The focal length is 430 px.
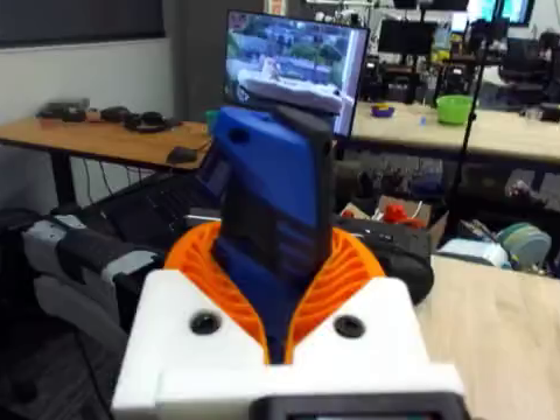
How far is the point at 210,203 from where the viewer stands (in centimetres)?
110.2

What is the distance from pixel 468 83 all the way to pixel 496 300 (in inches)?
99.92

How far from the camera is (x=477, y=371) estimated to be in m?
0.612

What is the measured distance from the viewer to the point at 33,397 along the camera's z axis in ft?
5.678

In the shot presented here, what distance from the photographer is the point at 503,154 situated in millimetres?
2035

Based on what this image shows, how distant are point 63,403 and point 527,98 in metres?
6.686

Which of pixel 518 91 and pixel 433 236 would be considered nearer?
pixel 433 236

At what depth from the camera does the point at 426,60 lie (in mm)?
5208

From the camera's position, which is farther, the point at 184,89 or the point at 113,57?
the point at 184,89

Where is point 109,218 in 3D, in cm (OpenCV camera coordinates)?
(-42.4, 2.2, 104.1)

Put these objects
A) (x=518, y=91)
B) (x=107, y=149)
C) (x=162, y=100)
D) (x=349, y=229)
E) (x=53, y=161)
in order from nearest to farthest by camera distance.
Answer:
(x=349, y=229) → (x=107, y=149) → (x=53, y=161) → (x=162, y=100) → (x=518, y=91)

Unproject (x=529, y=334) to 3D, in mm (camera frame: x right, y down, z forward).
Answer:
(395, 197, 697)

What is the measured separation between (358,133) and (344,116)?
2.529 feet

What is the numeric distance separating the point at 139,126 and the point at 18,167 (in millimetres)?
957

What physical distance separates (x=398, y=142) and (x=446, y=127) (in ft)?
1.389

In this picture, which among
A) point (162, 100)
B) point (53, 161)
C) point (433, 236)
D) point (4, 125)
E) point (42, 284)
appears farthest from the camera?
point (162, 100)

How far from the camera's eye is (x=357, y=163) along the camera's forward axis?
318.1 centimetres

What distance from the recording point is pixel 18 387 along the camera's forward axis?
5.615ft

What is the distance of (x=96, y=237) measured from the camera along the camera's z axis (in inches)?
18.98

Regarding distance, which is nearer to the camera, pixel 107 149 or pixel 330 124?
pixel 330 124

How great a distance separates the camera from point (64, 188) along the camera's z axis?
8.556 ft

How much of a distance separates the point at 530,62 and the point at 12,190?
21.747ft

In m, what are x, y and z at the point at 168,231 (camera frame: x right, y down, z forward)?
(-0.262, 0.051, 0.994)
